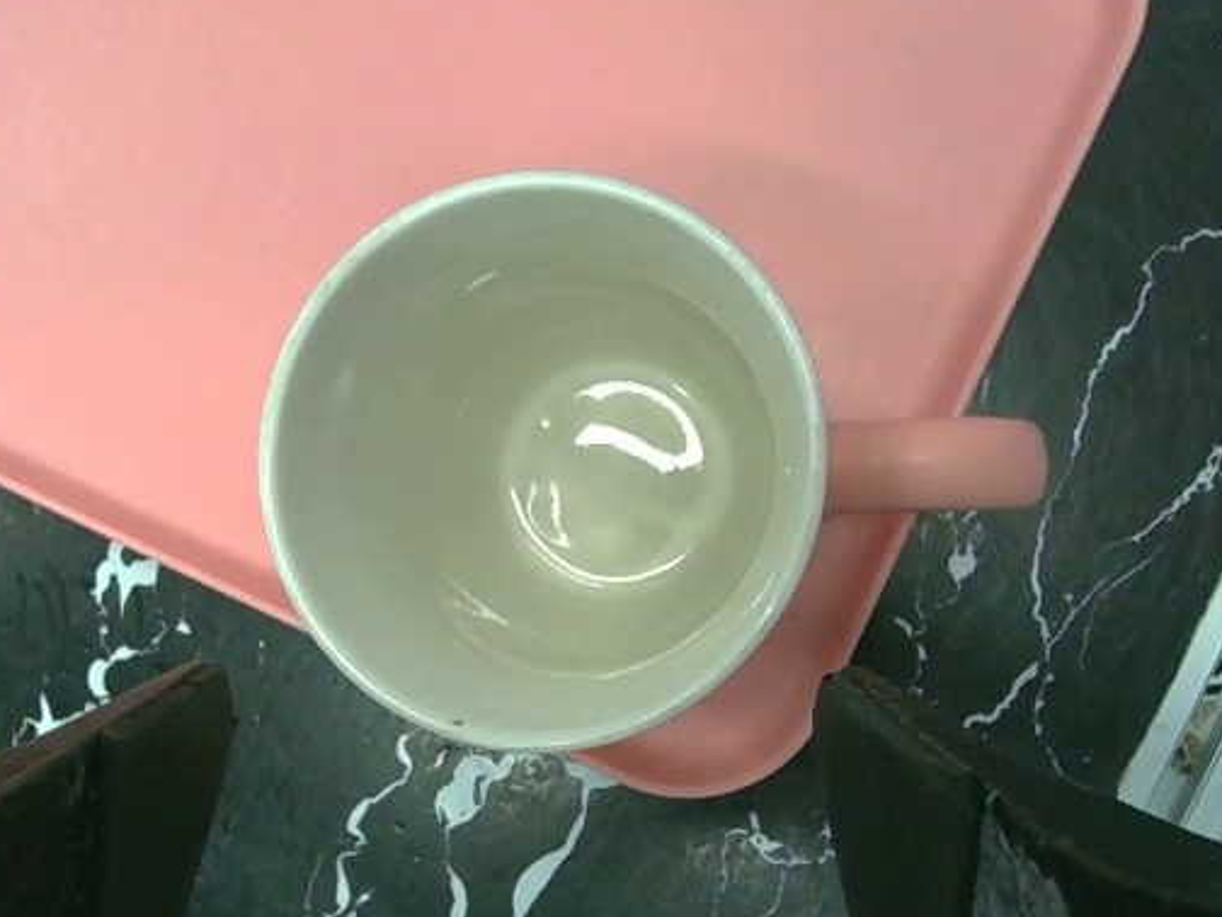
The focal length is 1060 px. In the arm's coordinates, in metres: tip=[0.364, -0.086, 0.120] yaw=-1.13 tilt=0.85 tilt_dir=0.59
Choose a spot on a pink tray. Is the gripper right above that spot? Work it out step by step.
Pink tray: pixel (73, 158)
Spot straight below the gripper: (537, 673)
Gap right in the picture ≈ -0.136 m
Gap up in the picture ≈ 0.118 m
Picture right, in the arm's axes = (cos(yaw), sin(yaw)) = (cos(-1.13), sin(-1.13)) = (0.427, -0.904)
Picture up, in the arm's axes = (-sin(yaw), cos(yaw)) = (0.904, 0.427)
Move = gap right * picture right + gap up * picture up = -0.136 * (0.427, -0.904) + 0.118 * (0.904, 0.427) = (0.049, 0.173) m
New position = tip + move = (0.364, -0.086) + (0.049, 0.173) = (0.413, 0.087) m
Length of the move = sqrt(0.049^2 + 0.173^2) = 0.180 m
Lined up (within 0.02 m)? 0.180 >= 0.02, so no
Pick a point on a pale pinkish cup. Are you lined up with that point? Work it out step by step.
Pale pinkish cup: pixel (558, 462)
Spot straight below the gripper: (537, 673)
Gap right in the picture ≈ -0.009 m
Gap up in the picture ≈ 0.037 m
Picture right, in the arm's axes = (cos(yaw), sin(yaw)) = (cos(-1.13), sin(-1.13)) = (0.427, -0.904)
Picture up, in the arm's axes = (-sin(yaw), cos(yaw)) = (0.904, 0.427)
Move = gap right * picture right + gap up * picture up = -0.009 * (0.427, -0.904) + 0.037 * (0.904, 0.427) = (0.030, 0.024) m
New position = tip + move = (0.364, -0.086) + (0.030, 0.024) = (0.394, -0.062) m
Length of the move = sqrt(0.030^2 + 0.024^2) = 0.038 m
Lined up (within 0.02 m)? 0.038 >= 0.02, so no
